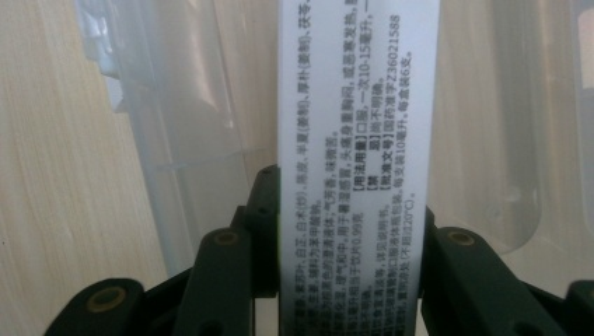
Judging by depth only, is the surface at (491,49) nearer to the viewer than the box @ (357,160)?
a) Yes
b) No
b
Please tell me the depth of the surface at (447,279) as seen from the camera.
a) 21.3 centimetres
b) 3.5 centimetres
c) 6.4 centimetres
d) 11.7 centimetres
c
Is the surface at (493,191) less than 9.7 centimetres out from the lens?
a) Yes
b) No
b
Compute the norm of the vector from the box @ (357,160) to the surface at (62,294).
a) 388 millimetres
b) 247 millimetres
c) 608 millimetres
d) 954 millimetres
b
